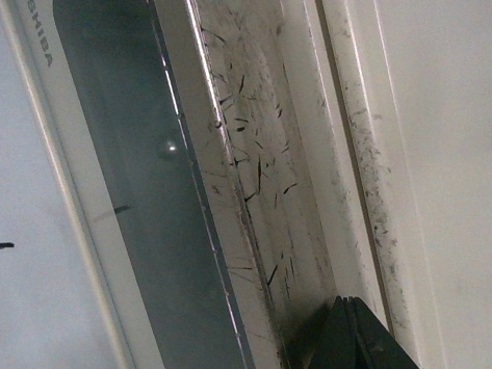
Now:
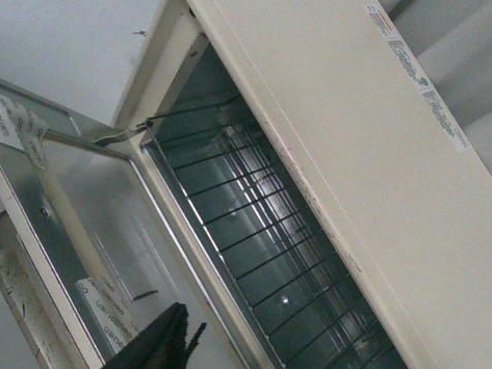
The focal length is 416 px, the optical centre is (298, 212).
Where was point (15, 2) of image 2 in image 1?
out of view
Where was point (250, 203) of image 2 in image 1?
hidden
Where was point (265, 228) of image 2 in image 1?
hidden
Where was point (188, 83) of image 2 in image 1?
out of view
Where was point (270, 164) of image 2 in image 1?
hidden
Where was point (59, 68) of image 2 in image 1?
out of view
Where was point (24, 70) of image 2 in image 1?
out of view
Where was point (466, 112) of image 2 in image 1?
out of view
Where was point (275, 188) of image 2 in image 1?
hidden
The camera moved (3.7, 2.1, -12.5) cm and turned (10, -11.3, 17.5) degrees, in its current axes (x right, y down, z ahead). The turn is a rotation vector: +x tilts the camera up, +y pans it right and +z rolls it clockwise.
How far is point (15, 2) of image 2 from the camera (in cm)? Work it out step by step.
Match in image 1: out of view, so can't triangulate
Depth by eye: about 40.5 cm
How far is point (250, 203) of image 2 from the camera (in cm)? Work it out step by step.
Match in image 1: hidden, so can't triangulate
Depth by eye: about 40.2 cm
